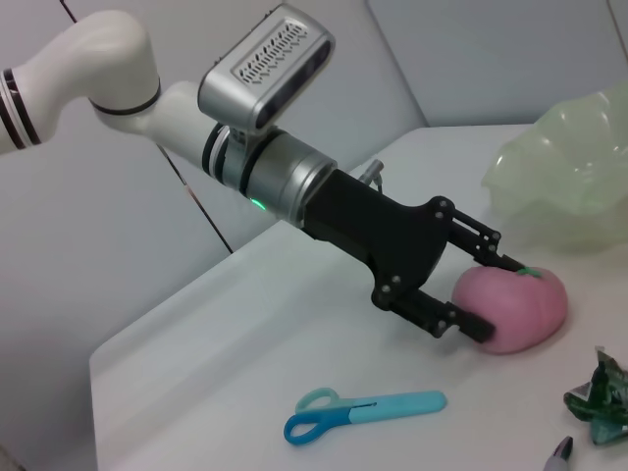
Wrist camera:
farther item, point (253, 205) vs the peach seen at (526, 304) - point (253, 205)
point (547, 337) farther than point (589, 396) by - 8.1 cm
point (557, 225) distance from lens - 43.9 cm
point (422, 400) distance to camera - 38.9 cm
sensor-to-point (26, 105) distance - 40.4 cm
